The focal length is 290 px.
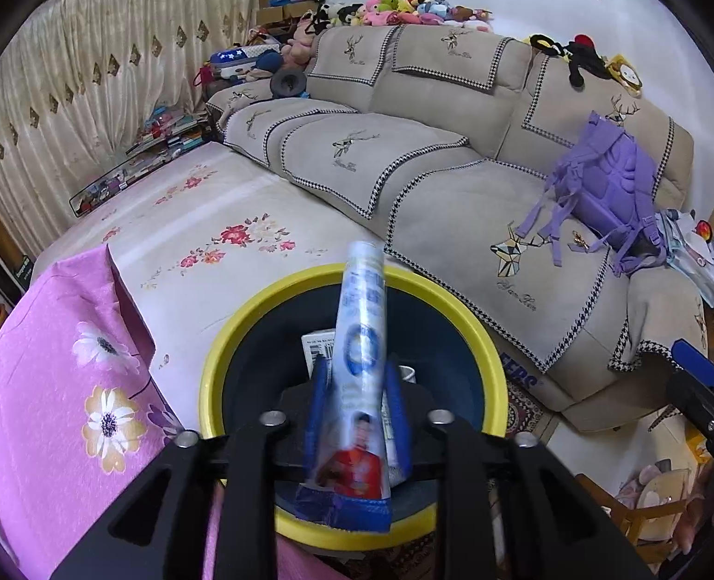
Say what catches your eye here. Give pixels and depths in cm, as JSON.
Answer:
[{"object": "sofa", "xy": [447, 176], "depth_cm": 75.4}, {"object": "blurred toothpaste tube", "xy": [362, 342], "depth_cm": 10.3}, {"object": "yellow-rimmed bin", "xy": [244, 333], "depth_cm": 22.2}]

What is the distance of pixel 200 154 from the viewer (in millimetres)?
1614

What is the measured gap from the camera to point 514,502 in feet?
0.15

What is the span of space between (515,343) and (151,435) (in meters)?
0.74

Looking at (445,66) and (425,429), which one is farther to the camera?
(445,66)

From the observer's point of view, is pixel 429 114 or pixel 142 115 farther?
pixel 142 115

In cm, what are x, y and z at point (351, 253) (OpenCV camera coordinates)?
(-0.2, -1.6, 12.6)

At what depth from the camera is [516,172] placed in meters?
0.84

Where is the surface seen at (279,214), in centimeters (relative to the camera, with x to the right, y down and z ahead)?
(-31.2, -30.7, 109.0)

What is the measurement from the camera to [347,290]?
0.383ft

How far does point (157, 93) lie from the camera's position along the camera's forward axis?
4.791 ft

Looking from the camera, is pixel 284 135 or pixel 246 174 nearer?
pixel 284 135

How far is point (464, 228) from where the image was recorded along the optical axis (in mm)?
657

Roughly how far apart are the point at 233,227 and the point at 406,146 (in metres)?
0.72

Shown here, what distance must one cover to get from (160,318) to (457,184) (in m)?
1.00

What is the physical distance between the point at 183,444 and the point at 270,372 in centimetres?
19.9

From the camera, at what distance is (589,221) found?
60.2 cm

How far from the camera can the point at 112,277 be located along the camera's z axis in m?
0.23
